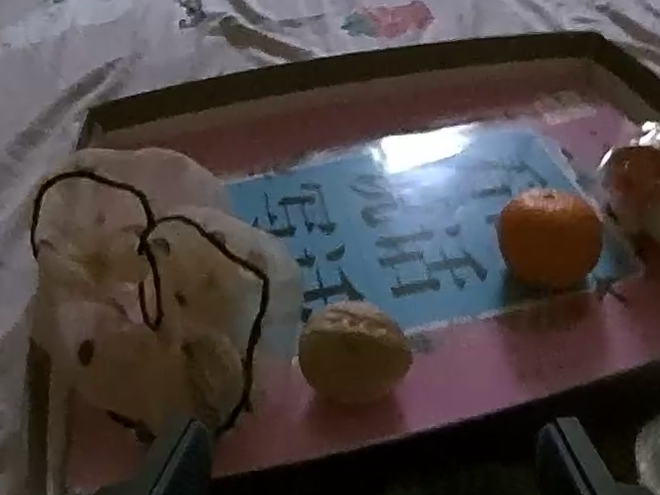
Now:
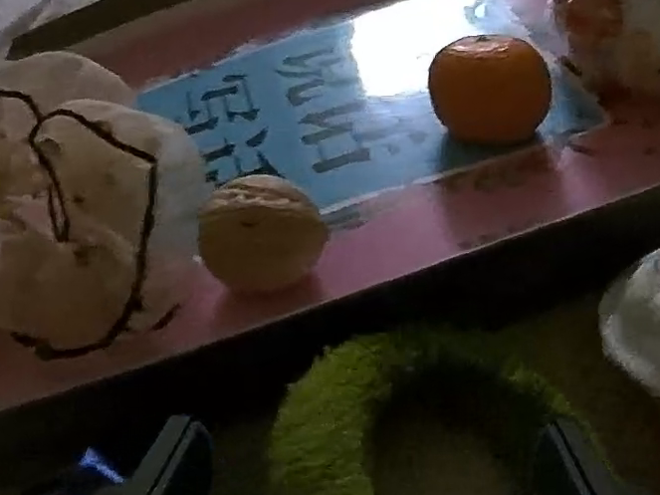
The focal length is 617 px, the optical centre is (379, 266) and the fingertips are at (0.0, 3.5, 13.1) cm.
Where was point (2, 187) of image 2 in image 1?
[102, 272]
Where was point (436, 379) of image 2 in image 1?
out of view
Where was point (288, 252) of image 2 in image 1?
[378, 375]
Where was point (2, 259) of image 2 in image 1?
[109, 346]
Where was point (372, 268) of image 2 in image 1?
[446, 396]
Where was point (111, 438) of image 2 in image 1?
out of view
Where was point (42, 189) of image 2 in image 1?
[140, 279]
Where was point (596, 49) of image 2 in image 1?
[641, 209]
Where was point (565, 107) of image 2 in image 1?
[608, 255]
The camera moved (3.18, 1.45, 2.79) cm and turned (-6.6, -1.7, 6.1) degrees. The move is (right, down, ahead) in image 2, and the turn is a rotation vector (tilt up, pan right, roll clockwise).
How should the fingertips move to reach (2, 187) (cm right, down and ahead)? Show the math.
Same point in image 1: (102, 272)
Lens distortion: too large to triangulate
Estimated depth: about 16.1 cm
Right of the camera: about -11.5 cm
Down from the camera: about -2.4 cm
From the fingertips = (right, down, depth) - fingertips = (-11.5, -2.4, 16.1) - (0.0, 3.5, 13.1) = (-11.5, -5.9, 3.0) cm
If I closed now, would that point be between the fingertips? no
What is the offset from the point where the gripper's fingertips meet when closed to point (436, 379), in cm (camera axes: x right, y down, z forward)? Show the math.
Same point in image 1: out of view, so can't triangulate
Estimated depth: about 13.7 cm
Right of the camera = (x - centre x) * depth / focal length = (436 - 379) * 13.7 / 617 = 1.3 cm
Down from the camera = (y - centre y) * depth / focal length = (379 - 266) * 13.7 / 617 = 2.5 cm
From the fingertips = (right, down, depth) - fingertips = (1.3, 2.5, 13.7) - (0.0, 3.5, 13.1) = (1.3, -1.0, 0.6) cm
If I closed now, would that point be between the fingertips? maybe
